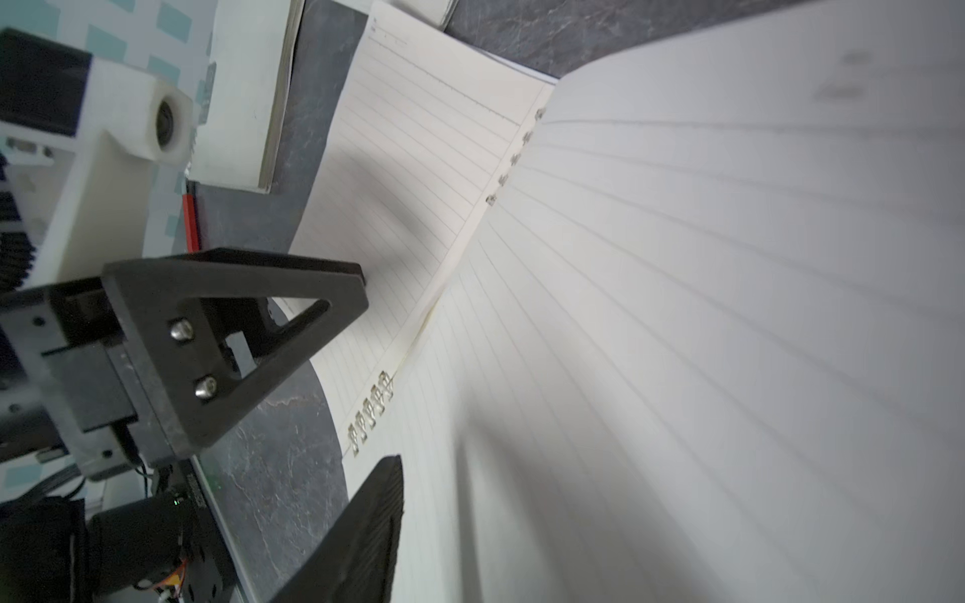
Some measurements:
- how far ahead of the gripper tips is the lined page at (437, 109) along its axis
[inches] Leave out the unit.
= 6.1
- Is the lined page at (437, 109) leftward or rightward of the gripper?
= left
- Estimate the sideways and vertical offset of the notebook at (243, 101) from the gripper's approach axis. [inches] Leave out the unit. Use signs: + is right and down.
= -9.3, -3.8
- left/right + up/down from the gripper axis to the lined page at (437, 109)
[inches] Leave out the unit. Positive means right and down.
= -0.9, -3.5
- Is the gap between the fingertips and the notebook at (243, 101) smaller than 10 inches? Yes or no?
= no
